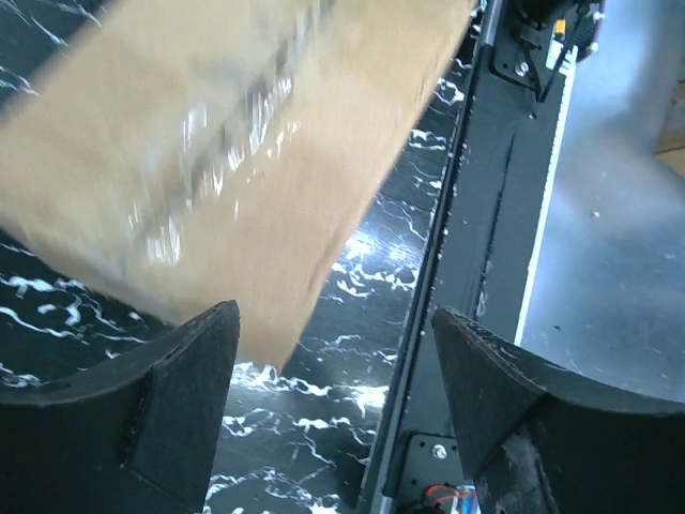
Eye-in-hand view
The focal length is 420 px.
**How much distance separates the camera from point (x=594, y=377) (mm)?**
522 mm

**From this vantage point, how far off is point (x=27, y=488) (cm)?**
5.5 cm

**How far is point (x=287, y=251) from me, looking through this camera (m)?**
0.191 m

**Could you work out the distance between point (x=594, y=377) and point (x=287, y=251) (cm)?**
50.0 cm

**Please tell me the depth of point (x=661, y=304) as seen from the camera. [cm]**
55.9 cm

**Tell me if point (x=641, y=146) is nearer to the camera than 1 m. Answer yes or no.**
yes

